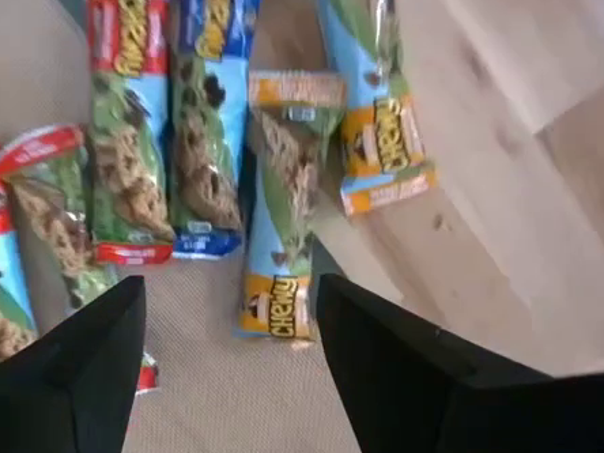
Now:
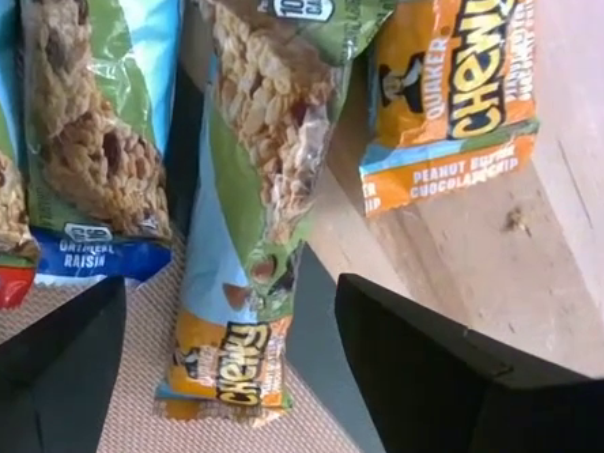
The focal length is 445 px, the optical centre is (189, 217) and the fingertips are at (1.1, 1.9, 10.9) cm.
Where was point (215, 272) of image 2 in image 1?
[266, 247]
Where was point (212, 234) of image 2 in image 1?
[264, 225]
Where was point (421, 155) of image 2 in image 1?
[371, 182]
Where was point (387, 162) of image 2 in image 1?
[354, 187]
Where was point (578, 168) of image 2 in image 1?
[470, 191]
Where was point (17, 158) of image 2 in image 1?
[164, 190]
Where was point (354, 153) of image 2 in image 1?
[337, 183]
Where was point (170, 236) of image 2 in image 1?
[240, 228]
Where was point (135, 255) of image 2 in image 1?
[221, 241]
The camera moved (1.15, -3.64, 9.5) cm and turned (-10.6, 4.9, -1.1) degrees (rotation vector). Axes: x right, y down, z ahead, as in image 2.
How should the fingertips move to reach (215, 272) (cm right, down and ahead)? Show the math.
Match in image 1: (266, 247)
Lens distortion: small
With the camera's turn undone = (266, 247) rotated by (10.6, -4.9, 1.1) degrees = (228, 166)
Disparity in y = 166 - 272 = -106 px
Pixels from centre = 166 - 217 = -51 px
Depth = (focal length * move down - pixels from centre * move ahead) / disparity = (445 * (-3.64) - (-51) * 9.5) / (-106) = (-1619.8 - (-484.5)) / (-106) = -1135.3 / (-106) = 10.7 cm
Right of the camera = (x - centre x) * depth / focal length = (215 - 189) * 10.7 / 445 = 0.6 cm
Down from the camera = (y - centre y) * depth / focal length = (272 - 217) * 10.7 / 445 = 1.3 cm
From the fingertips = (right, down, depth) - fingertips = (0.6, 1.3, 10.7) - (1.1, 1.9, 10.9) = (-0.5, -0.6, -0.2) cm
Would closing now pinch that exact spot? yes
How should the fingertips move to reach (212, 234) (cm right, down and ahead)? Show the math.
Match in image 1: (264, 225)
Lens distortion: small
With the camera's turn undone = (264, 225) rotated by (10.6, -4.9, 1.1) degrees = (227, 143)
Disparity in y = 143 - 234 = -91 px
Pixels from centre = 143 - 217 = -74 px
Depth = (focal length * move down - pixels from centre * move ahead) / disparity = (445 * (-3.64) - (-74) * 9.5) / (-91) = (-1619.8 - (-703)) / (-91) = -916.8 / (-91) = 10.1 cm
Right of the camera = (x - centre x) * depth / focal length = (212 - 189) * 10.1 / 445 = 0.5 cm
Down from the camera = (y - centre y) * depth / focal length = (234 - 217) * 10.1 / 445 = 0.4 cm
From the fingertips = (right, down, depth) - fingertips = (0.5, 0.4, 10.1) - (1.1, 1.9, 10.9) = (-0.6, -1.5, -0.8) cm
Would closing now pinch that exact spot? maybe
